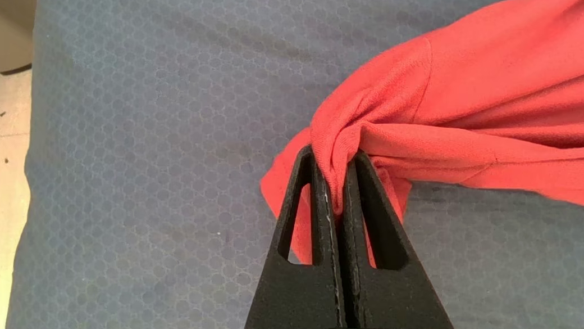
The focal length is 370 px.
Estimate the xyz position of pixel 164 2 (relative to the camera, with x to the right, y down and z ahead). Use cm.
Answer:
(-8.0, -10.2, 23.4)

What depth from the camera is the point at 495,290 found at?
0.185 m

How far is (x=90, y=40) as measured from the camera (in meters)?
0.237

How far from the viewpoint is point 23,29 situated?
0.849 meters

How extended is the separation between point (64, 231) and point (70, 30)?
130mm

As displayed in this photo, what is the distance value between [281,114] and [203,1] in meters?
0.090

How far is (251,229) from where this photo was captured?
19.9 cm

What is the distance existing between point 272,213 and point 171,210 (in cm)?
5.6

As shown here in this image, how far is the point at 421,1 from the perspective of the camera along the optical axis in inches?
8.61

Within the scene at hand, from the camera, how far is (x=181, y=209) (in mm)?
205

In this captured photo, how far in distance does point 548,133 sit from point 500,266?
0.230 feet

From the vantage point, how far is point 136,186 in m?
0.211

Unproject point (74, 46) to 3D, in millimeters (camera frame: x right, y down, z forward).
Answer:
(-139, -76, 239)

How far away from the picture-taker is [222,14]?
227mm

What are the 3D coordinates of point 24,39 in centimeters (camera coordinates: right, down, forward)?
(-61.6, -28.8, 86.0)

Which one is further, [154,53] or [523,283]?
[154,53]

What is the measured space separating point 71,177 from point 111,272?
0.207 feet

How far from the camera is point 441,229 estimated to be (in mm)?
191

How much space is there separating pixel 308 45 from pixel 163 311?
0.170m
